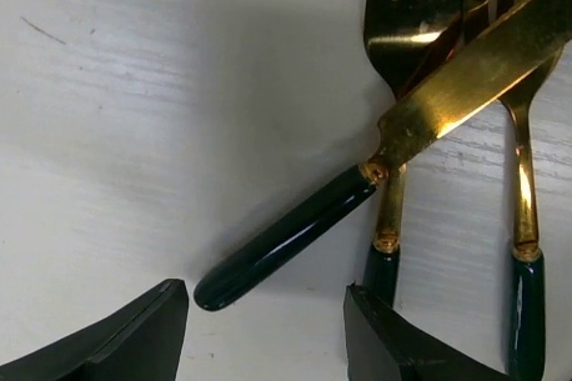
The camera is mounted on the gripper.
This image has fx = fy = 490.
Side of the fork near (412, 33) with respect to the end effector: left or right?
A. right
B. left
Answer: A. right
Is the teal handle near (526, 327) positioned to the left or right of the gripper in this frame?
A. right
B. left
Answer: A. right
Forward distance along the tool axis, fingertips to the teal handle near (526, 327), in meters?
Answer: 0.008 meters
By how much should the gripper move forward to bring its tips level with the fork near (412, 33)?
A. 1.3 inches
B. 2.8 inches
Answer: A. 1.3 inches
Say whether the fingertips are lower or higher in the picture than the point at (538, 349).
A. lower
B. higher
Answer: B. higher
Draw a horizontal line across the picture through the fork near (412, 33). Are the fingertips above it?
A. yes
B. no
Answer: B. no
